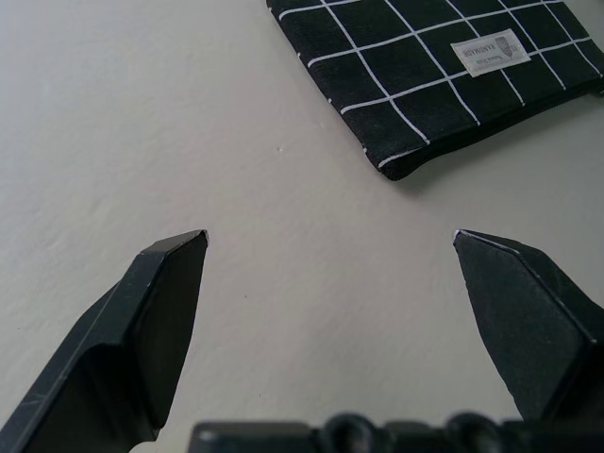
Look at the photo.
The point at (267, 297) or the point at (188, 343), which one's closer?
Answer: the point at (188, 343)
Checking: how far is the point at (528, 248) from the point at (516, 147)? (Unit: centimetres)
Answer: Around 16.5cm.
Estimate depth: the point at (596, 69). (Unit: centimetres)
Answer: I'd say 23.9cm.
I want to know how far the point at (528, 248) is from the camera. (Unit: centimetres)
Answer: Depth: 7.8cm.
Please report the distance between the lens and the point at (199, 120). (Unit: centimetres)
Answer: About 17.1cm from the camera.
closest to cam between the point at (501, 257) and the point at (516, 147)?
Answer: The point at (501, 257).
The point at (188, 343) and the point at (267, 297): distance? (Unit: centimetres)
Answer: Around 6.5cm.
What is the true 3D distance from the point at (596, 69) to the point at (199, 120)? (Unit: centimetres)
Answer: Around 25.4cm, point to point.
